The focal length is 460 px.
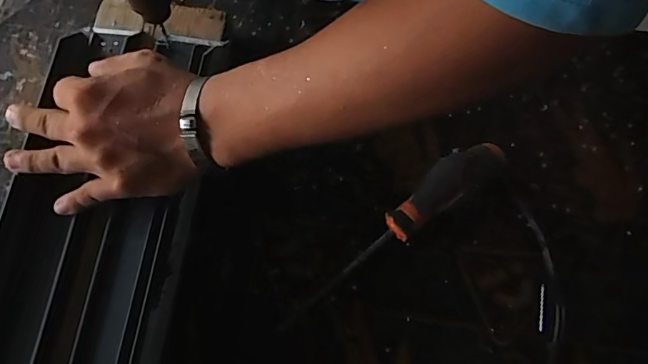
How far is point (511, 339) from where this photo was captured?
0.355 metres

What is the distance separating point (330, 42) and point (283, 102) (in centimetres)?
4.2

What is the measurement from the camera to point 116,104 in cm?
28.7

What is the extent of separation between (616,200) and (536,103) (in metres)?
0.102

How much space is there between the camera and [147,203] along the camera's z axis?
33.2 cm

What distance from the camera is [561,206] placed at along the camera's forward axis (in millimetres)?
378

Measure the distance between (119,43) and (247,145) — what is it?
17.0 cm

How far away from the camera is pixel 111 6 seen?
397 millimetres

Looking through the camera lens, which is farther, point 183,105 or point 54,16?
point 54,16

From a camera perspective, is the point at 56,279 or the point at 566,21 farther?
the point at 56,279

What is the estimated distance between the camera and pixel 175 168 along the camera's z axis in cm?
30.3

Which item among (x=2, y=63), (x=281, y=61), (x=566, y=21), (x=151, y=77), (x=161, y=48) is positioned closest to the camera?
(x=566, y=21)

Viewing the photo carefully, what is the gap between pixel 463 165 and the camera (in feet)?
1.160

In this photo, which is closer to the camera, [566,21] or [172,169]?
[566,21]

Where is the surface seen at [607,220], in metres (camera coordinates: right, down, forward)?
(0.228, 0.031, 0.368)

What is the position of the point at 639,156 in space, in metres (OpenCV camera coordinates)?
(0.264, -0.021, 0.383)

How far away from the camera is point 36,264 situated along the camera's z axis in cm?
32.5

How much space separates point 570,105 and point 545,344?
0.661 ft

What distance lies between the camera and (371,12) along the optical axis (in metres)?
0.235

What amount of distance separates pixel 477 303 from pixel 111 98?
0.304m

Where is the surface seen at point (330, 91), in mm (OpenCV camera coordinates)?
(3, -49, 245)

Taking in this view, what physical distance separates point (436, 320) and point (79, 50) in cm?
35.6

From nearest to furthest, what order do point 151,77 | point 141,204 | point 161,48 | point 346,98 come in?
point 346,98, point 151,77, point 141,204, point 161,48
